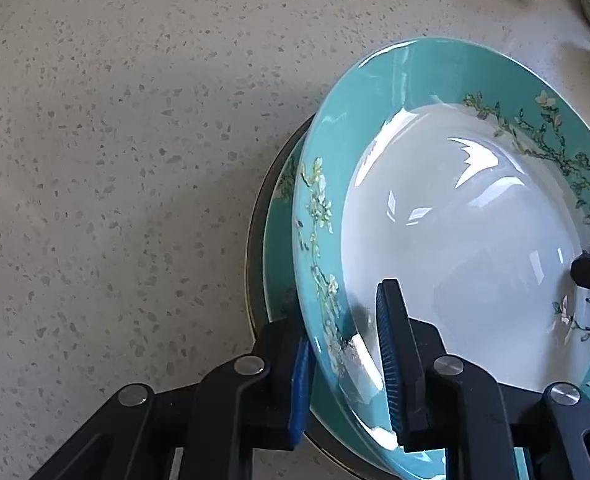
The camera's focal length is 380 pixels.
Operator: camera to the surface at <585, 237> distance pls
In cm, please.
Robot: 18.9cm from the camera.
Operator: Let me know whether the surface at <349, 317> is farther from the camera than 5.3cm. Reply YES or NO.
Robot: YES.
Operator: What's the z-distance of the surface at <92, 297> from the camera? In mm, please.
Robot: Estimated at 142mm.
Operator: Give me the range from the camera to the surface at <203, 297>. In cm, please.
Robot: 15.3cm.
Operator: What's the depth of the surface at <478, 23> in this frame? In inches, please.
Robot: The surface at <478, 23> sits about 9.9in away.
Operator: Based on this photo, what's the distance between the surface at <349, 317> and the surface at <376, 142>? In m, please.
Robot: roughly 0.075m
